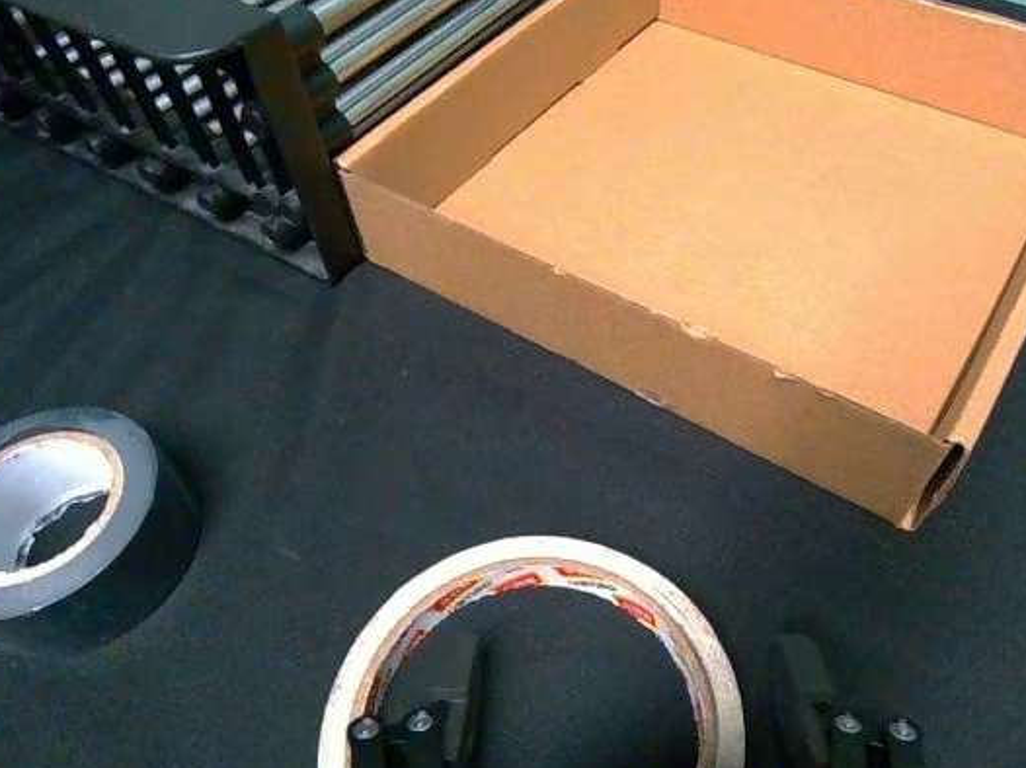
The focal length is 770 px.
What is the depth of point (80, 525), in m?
0.209
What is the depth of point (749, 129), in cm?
30.7
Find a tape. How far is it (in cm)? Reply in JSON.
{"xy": [39, 589], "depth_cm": 17.2}
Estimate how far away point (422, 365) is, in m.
0.240
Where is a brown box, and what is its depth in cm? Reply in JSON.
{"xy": [773, 190], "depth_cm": 28.5}
